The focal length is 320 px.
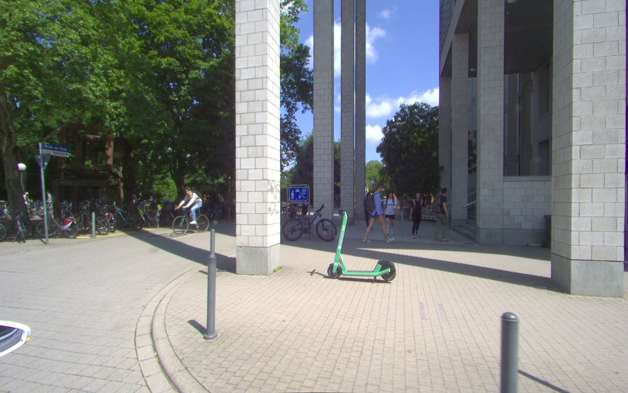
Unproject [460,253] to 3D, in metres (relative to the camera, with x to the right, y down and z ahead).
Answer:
(3.57, 1.19, 7.83)

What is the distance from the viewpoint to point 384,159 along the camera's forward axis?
93.6 ft

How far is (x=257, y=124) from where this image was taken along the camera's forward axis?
5920mm

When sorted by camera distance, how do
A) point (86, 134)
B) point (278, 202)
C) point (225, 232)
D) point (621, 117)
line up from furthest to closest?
point (86, 134), point (225, 232), point (278, 202), point (621, 117)

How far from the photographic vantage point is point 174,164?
17.5 metres

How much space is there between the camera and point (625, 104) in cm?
448

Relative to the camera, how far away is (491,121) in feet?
32.6

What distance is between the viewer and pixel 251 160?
5950 mm

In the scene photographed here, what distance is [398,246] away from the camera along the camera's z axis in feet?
29.5

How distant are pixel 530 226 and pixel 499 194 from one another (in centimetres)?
125

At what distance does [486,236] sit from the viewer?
9.97m

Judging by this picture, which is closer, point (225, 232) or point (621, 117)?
point (621, 117)

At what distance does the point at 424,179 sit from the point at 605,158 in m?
16.3

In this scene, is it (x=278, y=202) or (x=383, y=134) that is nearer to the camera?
(x=278, y=202)

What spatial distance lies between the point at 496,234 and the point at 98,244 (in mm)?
11956

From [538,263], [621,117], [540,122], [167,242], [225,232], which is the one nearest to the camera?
[621,117]

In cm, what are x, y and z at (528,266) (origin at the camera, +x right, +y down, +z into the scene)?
(433, 124, 649)

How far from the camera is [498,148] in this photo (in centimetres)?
986

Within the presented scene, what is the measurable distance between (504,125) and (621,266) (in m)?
6.36

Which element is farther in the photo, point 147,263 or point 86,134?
point 86,134

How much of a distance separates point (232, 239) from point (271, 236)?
5.28m

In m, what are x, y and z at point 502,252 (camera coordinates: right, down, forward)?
(4.88, 1.25, 8.32)

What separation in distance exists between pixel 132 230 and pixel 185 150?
5.61 meters
